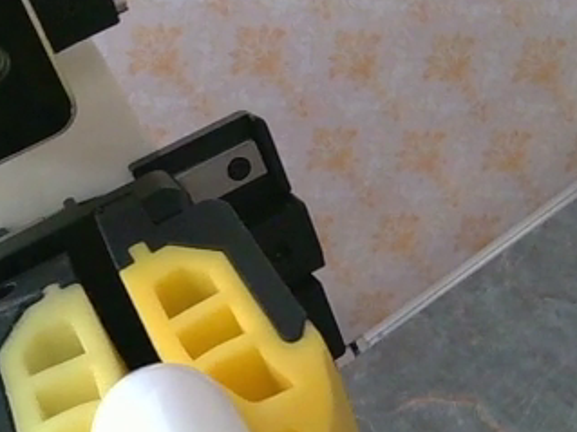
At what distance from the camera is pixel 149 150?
6.89 inches

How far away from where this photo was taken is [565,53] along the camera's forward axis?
73.5 centimetres

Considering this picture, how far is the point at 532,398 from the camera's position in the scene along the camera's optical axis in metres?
0.553

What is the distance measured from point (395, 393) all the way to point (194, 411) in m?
0.585

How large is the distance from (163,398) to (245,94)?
24.03 inches

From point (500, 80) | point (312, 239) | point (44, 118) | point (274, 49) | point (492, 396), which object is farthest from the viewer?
point (500, 80)

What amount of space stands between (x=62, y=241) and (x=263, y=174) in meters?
0.052

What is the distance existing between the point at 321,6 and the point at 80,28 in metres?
0.552

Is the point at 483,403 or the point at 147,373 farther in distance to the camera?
the point at 483,403

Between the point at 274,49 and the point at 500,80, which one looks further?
the point at 500,80

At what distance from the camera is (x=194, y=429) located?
89mm

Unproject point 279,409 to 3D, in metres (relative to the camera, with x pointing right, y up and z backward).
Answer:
(-0.002, -0.030, -0.110)

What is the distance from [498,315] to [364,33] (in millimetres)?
289

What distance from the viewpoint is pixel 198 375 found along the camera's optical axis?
98 millimetres

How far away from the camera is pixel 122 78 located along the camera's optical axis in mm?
656

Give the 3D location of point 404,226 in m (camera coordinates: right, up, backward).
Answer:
(0.123, -0.013, -0.775)

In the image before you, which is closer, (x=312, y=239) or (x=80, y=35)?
(x=80, y=35)

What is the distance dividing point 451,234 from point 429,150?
4.05 inches

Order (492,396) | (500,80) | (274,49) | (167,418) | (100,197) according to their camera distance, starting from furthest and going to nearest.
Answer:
(500,80) → (274,49) → (492,396) → (100,197) → (167,418)

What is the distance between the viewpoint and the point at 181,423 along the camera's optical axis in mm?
89

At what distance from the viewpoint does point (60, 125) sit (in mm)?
138

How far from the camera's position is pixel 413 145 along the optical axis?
2.433ft

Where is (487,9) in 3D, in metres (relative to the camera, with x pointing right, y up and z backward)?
(0.187, 0.195, -0.702)
